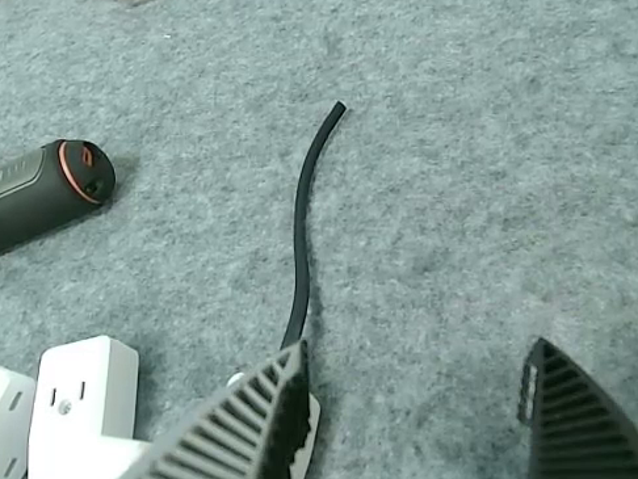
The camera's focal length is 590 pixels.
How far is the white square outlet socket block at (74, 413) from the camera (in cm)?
20.1
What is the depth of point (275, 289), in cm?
23.0
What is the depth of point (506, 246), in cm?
20.8
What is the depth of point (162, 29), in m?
0.369
